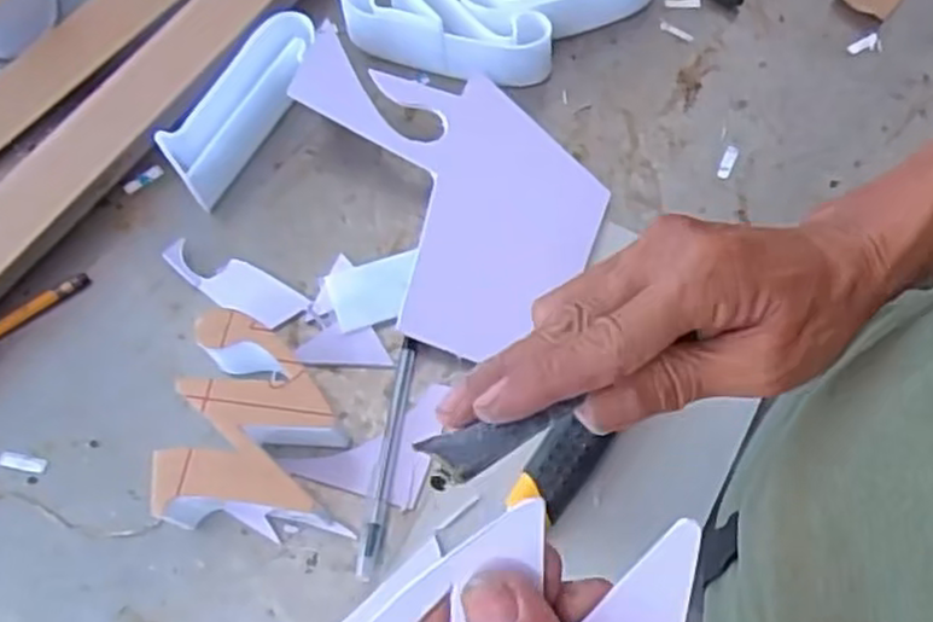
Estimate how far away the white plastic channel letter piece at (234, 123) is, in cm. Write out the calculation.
Opposite edges: (313, 27), (175, 170)
Real size: about 12.4 cm
Size in the image = sqrt((313 - 175)^2 + (170 - 27)^2) = 199 px
Focal length: about 870 px
Depth = focal length * real size / size in the image = 870 * 12.4 / 199 = 54.2 cm
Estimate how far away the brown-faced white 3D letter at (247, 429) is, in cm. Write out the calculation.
Opposite edges: (210, 310), (210, 513)
Real size: about 10.9 cm
Size in the image = 513 - 310 = 203 px
Depth = focal length * real size / size in the image = 870 * 10.9 / 203 = 46.7 cm
